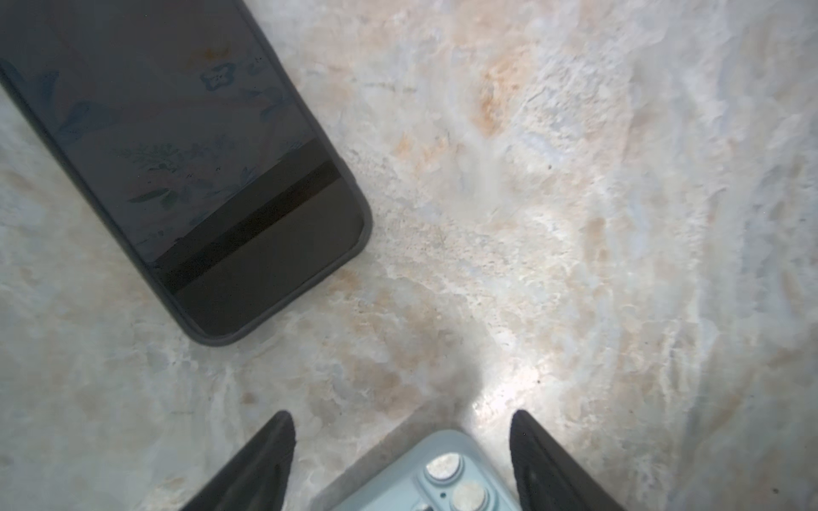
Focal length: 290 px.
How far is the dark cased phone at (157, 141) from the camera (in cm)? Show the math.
Physical size ≈ 7.6 cm
Edges: (84, 195), (276, 57)
Size in pixels = √((276 − 84)² + (195 − 57)²) = 236 px
Distance = focal length × physical size ÷ size in pixels = 290 × 7.6 ÷ 236 = 9.3 cm
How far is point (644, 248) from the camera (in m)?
0.115
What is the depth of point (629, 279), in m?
0.115
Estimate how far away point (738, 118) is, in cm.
11.4
